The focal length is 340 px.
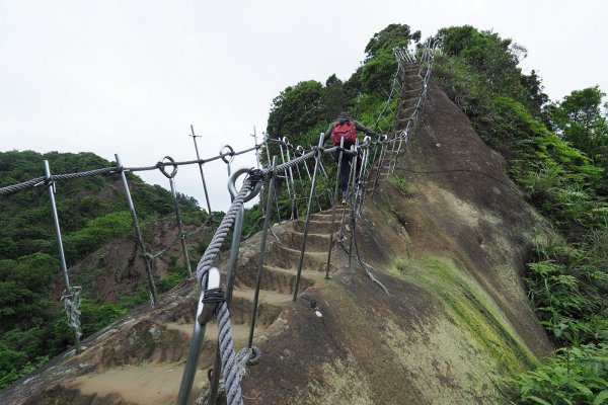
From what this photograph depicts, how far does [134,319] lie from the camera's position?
10.6 ft

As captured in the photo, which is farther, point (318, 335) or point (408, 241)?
point (408, 241)

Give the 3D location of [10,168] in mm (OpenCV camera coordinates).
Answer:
(-29321, -3393, 33812)

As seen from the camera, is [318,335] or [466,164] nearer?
[318,335]

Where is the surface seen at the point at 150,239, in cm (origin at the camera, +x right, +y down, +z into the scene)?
(-1004, 242, 2212)

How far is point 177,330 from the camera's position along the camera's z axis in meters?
2.98

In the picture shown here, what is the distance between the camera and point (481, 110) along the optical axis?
10703mm

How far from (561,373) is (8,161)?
151ft

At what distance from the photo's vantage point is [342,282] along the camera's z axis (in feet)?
10.6

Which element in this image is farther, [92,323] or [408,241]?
[92,323]

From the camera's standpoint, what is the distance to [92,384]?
2.46 metres

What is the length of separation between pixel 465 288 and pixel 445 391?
235cm

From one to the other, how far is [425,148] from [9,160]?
4279 cm

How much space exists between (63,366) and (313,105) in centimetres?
1783

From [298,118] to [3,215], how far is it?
22.7 metres

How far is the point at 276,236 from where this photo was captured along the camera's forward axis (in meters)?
4.55

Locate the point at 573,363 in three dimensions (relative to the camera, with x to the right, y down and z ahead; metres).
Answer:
(2.48, 1.49, 3.11)

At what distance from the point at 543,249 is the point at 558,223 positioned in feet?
4.59

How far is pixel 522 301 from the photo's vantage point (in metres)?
5.83

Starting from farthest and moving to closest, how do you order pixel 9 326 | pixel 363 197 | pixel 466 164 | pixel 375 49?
pixel 375 49, pixel 9 326, pixel 466 164, pixel 363 197

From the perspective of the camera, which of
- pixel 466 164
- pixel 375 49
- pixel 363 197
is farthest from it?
pixel 375 49

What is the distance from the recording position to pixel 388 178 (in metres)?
7.17

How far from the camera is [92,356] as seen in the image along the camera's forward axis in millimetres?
2717
